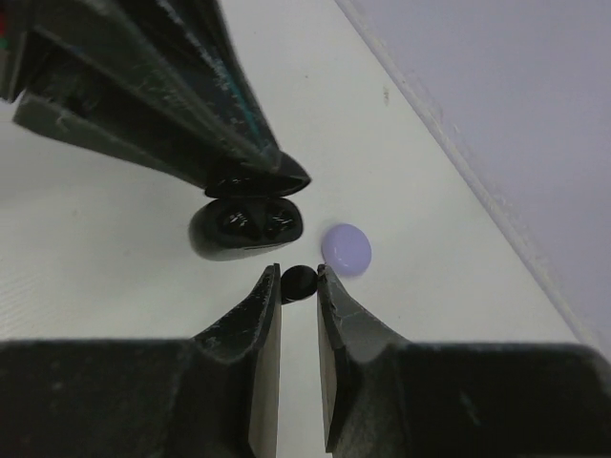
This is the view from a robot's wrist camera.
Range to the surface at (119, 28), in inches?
about 3.6 in
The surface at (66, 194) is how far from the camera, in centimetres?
about 24.9 cm
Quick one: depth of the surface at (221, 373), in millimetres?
about 44 mm
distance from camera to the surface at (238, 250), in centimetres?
about 14.3 cm
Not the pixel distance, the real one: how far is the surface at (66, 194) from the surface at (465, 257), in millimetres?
about 409 mm
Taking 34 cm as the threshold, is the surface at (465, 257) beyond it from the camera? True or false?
true
